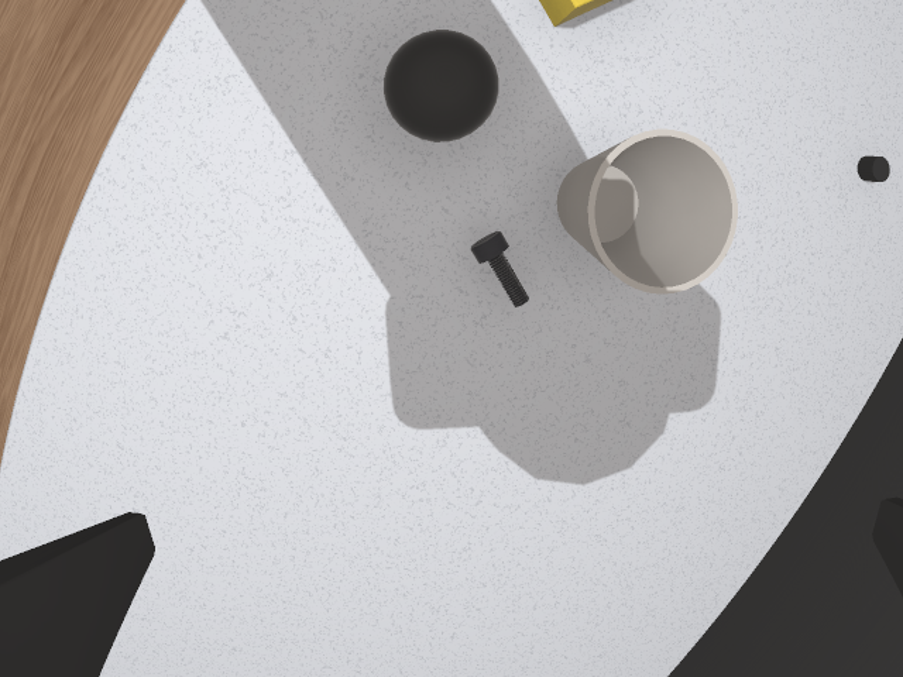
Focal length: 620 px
How far does the arm still need to advance before the fingertips are even with the cup located at column 652, row 210, in cm?
26.6
quick one: wrist camera frame, up or down for the fingers to point at the cap located at column 874, row 168
up
How much must you move, and which ways, to put your fingers on the point at column 471, row 122, in cm?
left: 1.7, up: 7.0 and forward: 22.6
gripper axis vs the cup located at column 652, row 210: inside 4 cm? Return a boolean.
False
Measure how far the ball located at column 440, row 85 sits above or below the gripper's centerline in the wrist view. [cm]
up: 8.6
In gripper terms, how much left/right and up/down until the tool tip points at the point at column 309, row 612, in cm?
left: 13.5 and down: 23.3
Going 58 cm along the direction the fingers point: short of the bolt located at column 500, row 265 still? Return a boolean.
False
